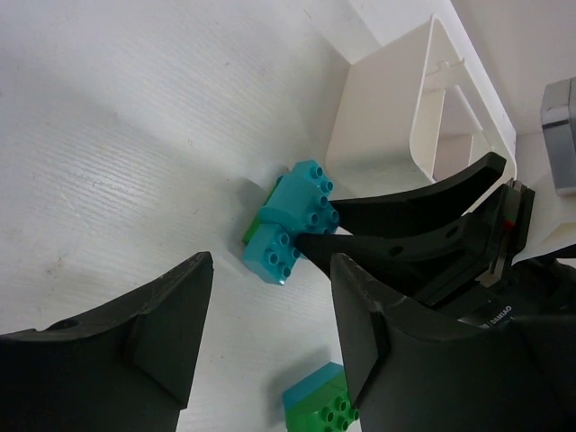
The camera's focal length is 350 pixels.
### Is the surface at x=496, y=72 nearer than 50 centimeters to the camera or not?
No.

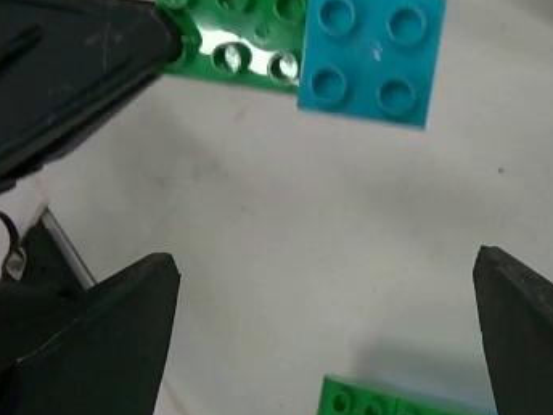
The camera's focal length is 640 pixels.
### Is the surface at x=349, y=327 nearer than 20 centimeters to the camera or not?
No.

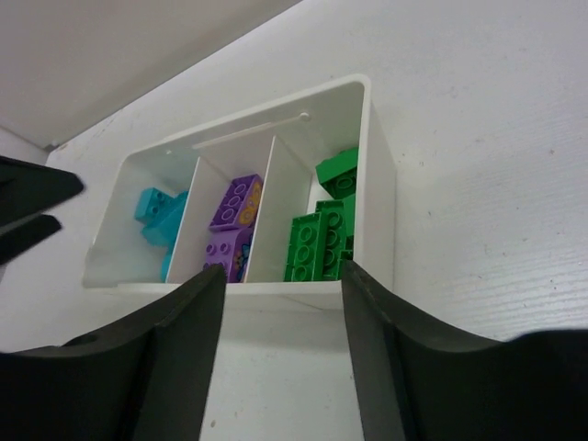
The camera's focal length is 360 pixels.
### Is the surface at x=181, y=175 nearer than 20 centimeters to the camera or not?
No.

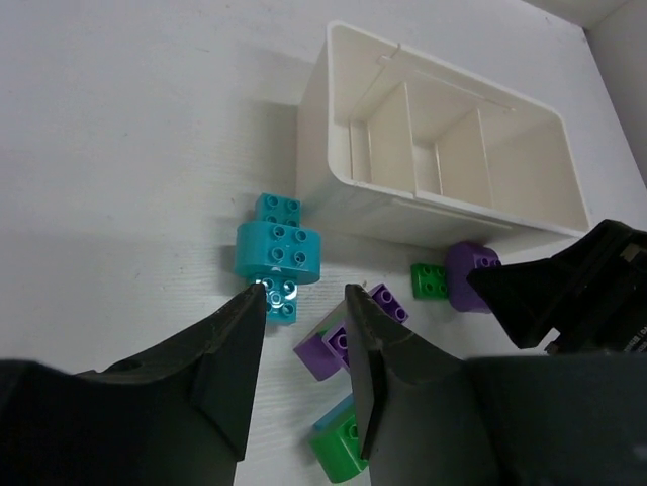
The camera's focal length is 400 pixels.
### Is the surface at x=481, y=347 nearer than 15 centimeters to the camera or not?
No.

